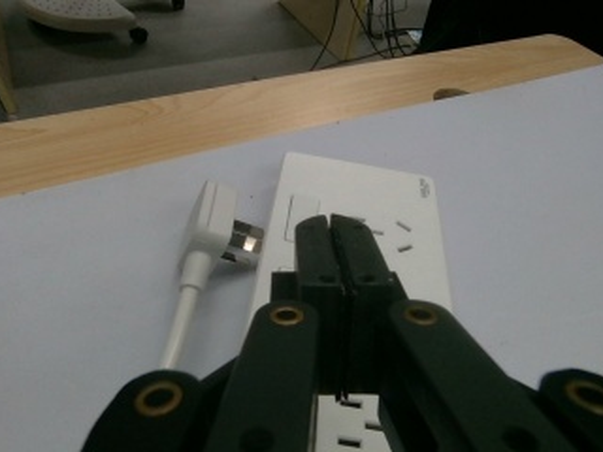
### Is it more than 50 centimetres from the camera to the strip at <419, 251>? True or false?
false

### Do you think the point at <17, 166> or the point at <164, 106> is closer to the camera?
The point at <17, 166> is nearer.

### Work out how far the point at <114, 387> is from the point at <161, 336>. I need it in centimetres.
Looks like 2.7 centimetres.

### Between the point at <325, 31> and the point at <114, 387>, what's closest to the camera?
The point at <114, 387> is nearer.

### Guess how far the point at <336, 420> is from the lens. I need it in centimetres.
The point at <336, 420> sits about 14.0 centimetres away.

### Work out how far the point at <32, 332> is from the camera's viewpoint. I need it in centimetres.
16.8 centimetres from the camera.

### Estimate the camera's range to the point at <161, 336>. I need it in centimetres.
Approximately 17.6 centimetres.

